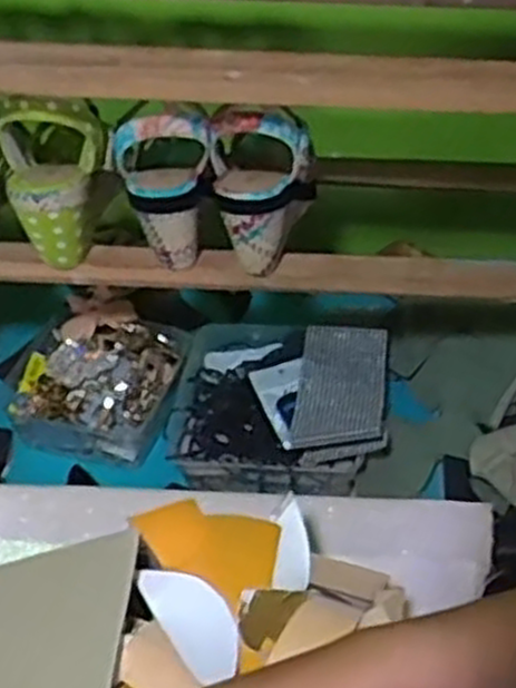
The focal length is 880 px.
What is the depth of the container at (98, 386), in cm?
94.4
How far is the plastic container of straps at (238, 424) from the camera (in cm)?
91.6
